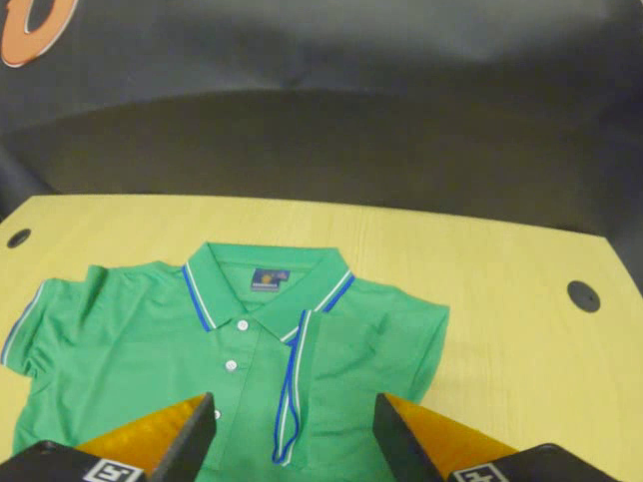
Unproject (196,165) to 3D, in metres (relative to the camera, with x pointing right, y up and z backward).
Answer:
(-0.168, 0.120, -0.402)

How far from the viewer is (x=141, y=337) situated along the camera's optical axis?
9.75 inches

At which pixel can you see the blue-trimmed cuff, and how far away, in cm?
(287, 395), 21.4 cm

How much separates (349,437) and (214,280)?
0.678ft

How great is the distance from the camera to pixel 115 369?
21.6cm

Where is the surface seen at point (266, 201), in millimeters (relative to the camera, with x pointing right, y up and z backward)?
(-77, 65, -445)

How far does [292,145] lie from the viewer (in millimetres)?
365

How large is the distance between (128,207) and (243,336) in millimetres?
340

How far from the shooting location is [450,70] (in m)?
0.26

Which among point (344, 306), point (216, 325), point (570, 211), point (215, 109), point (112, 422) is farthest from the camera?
point (570, 211)

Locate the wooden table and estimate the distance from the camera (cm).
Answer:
(534, 363), 23.7 cm

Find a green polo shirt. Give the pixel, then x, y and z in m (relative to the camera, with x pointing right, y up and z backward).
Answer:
(136,354), at (-0.163, -0.112, -0.232)

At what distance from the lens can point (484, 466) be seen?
62mm

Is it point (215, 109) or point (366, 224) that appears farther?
point (366, 224)

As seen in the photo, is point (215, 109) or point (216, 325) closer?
point (216, 325)

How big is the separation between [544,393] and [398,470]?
0.721 ft

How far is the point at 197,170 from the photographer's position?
16.09 inches

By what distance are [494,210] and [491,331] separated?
21.1 centimetres

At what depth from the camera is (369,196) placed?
1.378 feet

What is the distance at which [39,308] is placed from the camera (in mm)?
262
